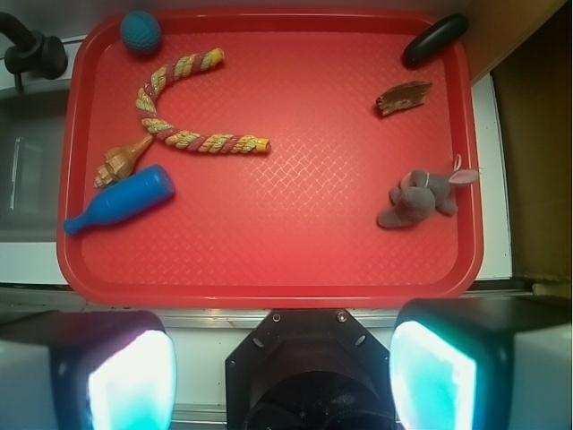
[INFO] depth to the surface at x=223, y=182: 29.3cm
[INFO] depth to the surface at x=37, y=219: 29.2cm
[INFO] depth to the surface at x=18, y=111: 30.3cm
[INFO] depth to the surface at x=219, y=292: 27.6cm
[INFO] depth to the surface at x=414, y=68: 30.4cm
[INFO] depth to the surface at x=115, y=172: 27.7cm
